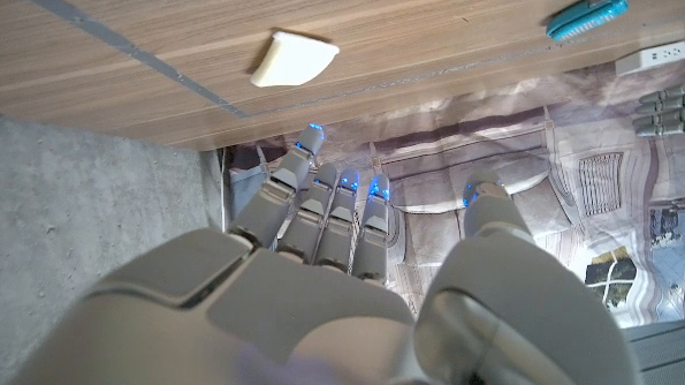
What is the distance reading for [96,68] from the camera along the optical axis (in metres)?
0.286

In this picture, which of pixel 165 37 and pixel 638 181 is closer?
pixel 165 37

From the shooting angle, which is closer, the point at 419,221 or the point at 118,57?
the point at 118,57

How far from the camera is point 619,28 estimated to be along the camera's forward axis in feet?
1.662

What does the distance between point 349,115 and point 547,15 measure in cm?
47.1

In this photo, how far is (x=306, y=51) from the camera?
0.308 meters

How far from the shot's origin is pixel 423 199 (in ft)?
2.479

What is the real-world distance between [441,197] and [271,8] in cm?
64.6

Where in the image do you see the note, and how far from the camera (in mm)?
[292, 57], 311 mm

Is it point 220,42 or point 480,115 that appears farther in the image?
point 480,115

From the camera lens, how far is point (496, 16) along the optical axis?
352 mm

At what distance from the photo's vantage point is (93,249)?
0.430 m

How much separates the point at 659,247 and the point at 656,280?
0.110 metres

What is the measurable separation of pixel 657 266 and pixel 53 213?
5.292ft

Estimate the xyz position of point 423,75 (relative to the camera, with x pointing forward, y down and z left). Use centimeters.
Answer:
(53.4, -22.1, -16.8)

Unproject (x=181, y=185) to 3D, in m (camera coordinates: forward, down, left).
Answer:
(0.697, -0.016, 0.419)

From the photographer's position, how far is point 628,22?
484 mm

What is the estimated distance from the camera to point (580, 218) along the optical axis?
81.1 centimetres
